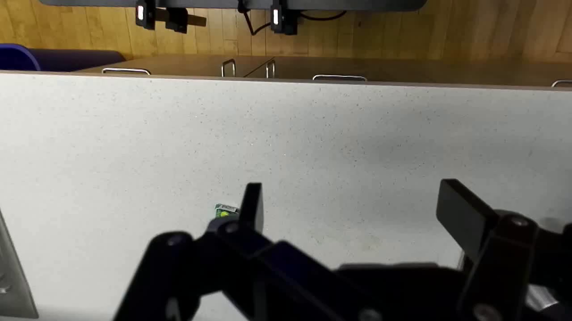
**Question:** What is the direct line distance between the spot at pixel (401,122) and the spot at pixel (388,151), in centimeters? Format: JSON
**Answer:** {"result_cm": 5.3}

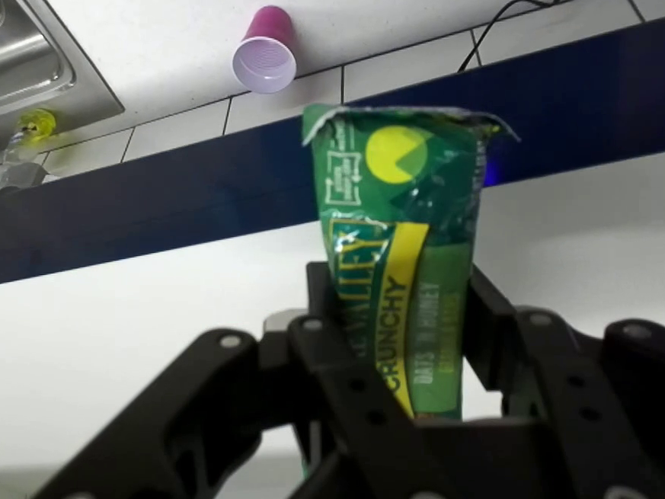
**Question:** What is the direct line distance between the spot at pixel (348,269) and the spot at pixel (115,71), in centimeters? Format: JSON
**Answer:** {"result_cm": 91.6}

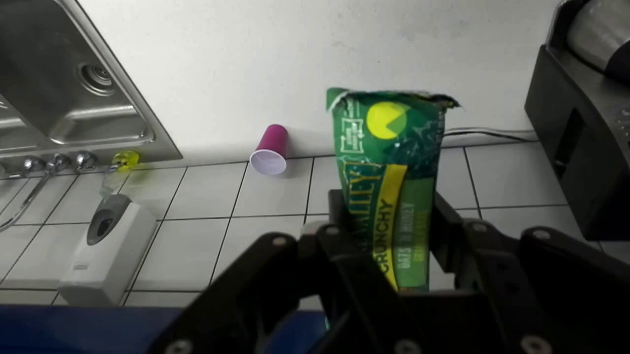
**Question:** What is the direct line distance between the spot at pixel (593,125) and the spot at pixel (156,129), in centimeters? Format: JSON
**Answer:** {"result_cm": 99.9}

